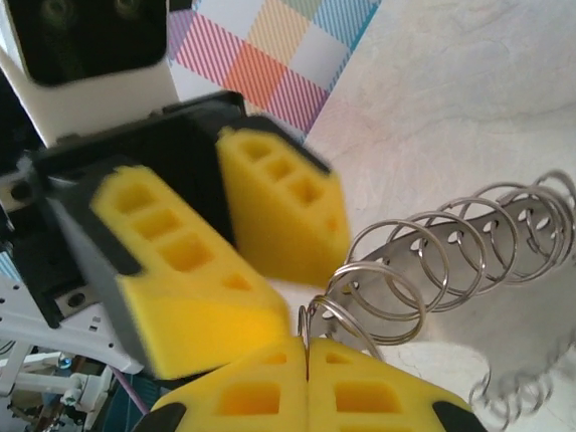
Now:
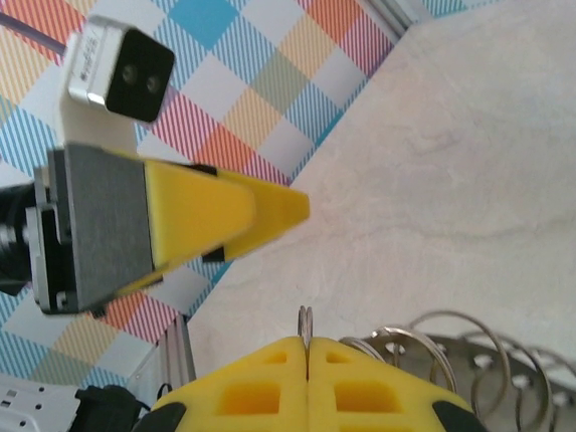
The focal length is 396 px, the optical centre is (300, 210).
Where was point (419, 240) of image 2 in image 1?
[473, 128]
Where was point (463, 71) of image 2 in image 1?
out of view
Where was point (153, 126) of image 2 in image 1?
[177, 55]
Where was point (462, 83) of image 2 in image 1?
out of view
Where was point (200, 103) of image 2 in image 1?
[221, 22]
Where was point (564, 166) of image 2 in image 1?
out of view
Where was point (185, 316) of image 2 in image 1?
hidden
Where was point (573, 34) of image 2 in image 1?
out of view
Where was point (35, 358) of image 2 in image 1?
hidden
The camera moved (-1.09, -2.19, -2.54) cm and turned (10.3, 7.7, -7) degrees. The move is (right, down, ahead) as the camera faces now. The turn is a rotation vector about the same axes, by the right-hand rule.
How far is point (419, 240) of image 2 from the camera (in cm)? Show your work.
In image 1: (473, 128)
Lens distortion: small
Without the rotation = (473, 128) rotated by (-10.3, -7.7, 7) degrees = (414, 219)
Disparity in y = 219 - 240 = -21 px
Pixels from centre = 219 - 210 = 9 px
Depth = (focal length × move down - pixels from centre × move ahead) / disparity = (396 × (-2.19) - 9 × (-2.54)) / (-21) = (-867.24 - (-22.86)) / (-21) = -844.38 / (-21) = 40.2 cm
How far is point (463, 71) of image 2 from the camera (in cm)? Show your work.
In image 1: out of view, so can't triangulate
Depth ≈ 51.8 cm
